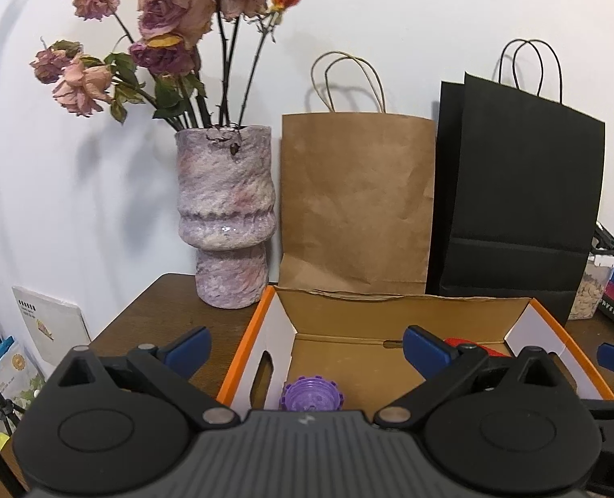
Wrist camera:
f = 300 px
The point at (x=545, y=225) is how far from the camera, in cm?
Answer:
30.0cm.
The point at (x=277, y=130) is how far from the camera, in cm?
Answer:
41.0cm.
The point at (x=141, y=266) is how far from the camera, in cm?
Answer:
53.0cm.
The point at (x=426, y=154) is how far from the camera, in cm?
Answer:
34.6cm.
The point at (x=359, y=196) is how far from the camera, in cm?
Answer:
36.9cm.
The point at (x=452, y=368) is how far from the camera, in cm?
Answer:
7.9cm.
